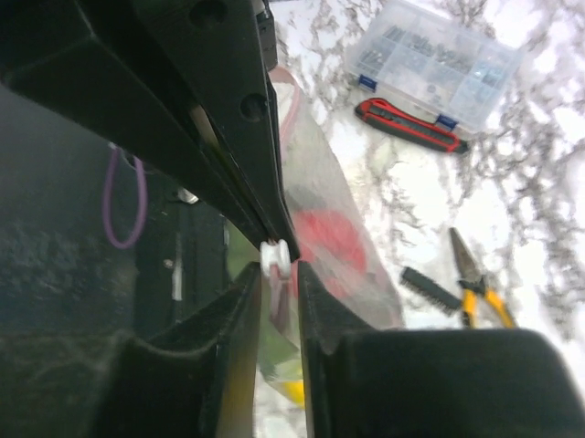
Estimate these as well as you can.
I want to know how far the spot at (565,15) is from the camera. [m] Just the number.
0.530
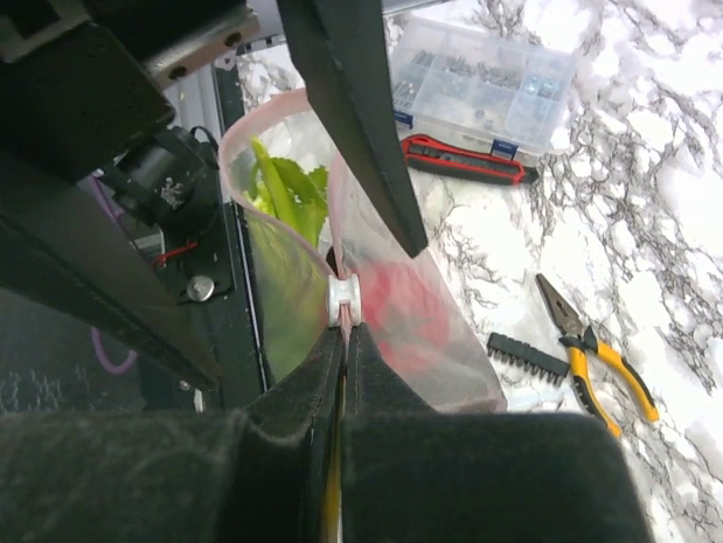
I want to know how far the spot at (287,394) is from the camera. [m] Just the number.
0.088
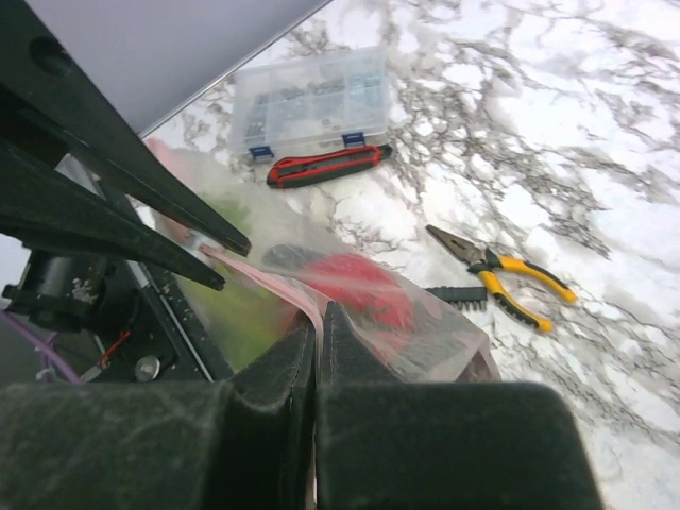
I want to know how far the spot at (650,45) is from the camera. [m] Just the number.
0.509
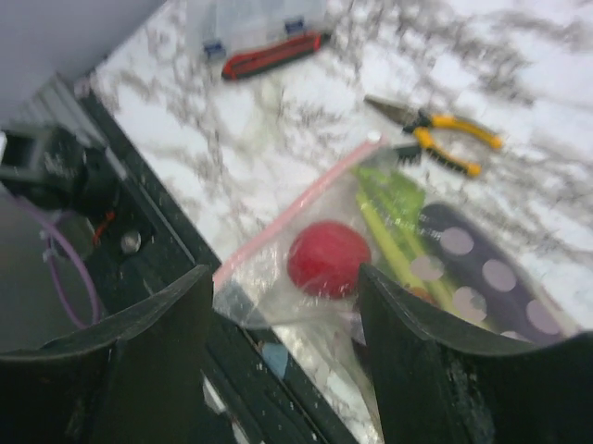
I want to know how far the spot at (272,354) is from the camera. [m] Just the number.
0.404
